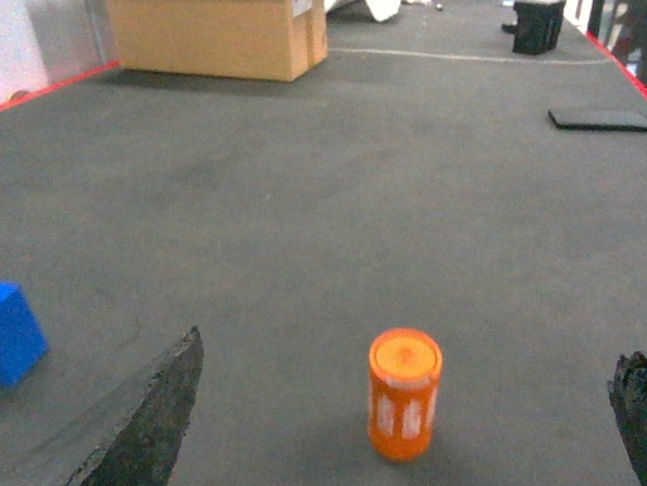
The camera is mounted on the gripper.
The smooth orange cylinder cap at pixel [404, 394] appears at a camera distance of 0.30 metres.
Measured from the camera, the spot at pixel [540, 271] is 0.52 metres away.
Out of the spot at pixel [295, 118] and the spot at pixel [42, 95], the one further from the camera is the spot at pixel [42, 95].
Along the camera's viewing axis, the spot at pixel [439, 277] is 0.52 metres out.
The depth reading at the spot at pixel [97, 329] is 0.47 metres.
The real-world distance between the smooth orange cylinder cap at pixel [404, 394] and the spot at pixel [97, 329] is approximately 0.30 metres.
